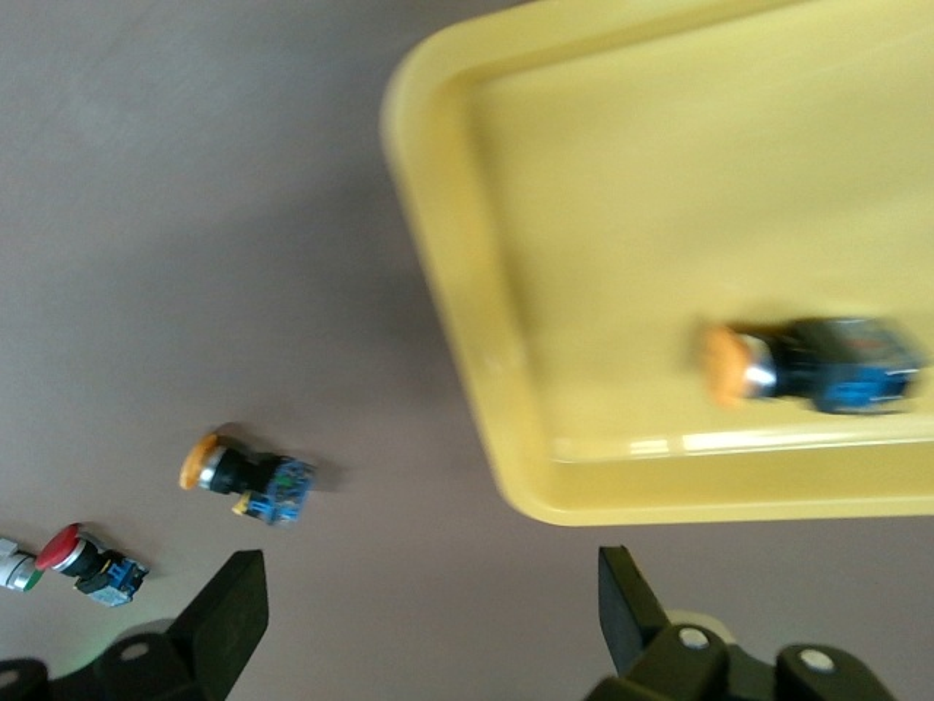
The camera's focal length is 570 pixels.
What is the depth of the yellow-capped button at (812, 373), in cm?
26.3
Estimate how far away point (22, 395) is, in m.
0.39
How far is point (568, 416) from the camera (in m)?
0.32
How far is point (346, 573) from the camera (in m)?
0.45
